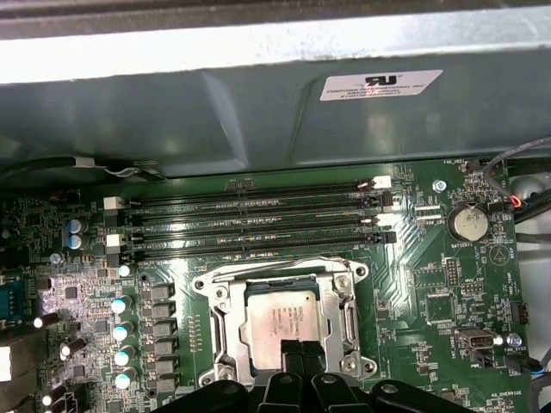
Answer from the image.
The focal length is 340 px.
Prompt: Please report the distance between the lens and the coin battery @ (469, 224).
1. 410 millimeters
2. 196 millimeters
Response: 2

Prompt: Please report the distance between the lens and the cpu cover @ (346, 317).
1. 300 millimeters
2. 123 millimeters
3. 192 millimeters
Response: 3

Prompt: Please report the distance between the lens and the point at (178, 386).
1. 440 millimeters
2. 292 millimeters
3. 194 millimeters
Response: 3

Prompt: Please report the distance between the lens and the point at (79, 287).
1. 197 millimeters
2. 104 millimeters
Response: 1

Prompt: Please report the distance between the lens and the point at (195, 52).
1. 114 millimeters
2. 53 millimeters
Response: 2

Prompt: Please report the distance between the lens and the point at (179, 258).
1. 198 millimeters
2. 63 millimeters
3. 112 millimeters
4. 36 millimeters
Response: 1

